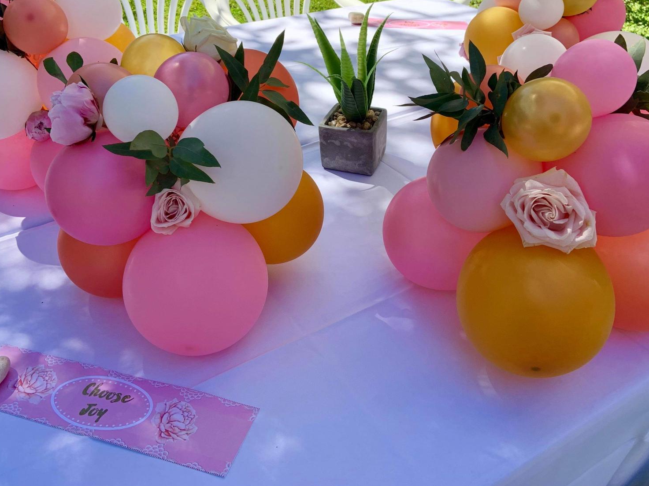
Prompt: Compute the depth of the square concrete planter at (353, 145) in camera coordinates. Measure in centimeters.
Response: 149.5 centimeters

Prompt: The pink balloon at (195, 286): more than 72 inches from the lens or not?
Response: no

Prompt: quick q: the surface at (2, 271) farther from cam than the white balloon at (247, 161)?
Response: yes

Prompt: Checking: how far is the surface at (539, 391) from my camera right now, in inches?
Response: 42.1 inches

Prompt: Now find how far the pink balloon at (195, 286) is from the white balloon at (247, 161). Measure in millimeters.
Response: 167 millimeters

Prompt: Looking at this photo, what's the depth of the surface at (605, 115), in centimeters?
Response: 106.6 centimeters

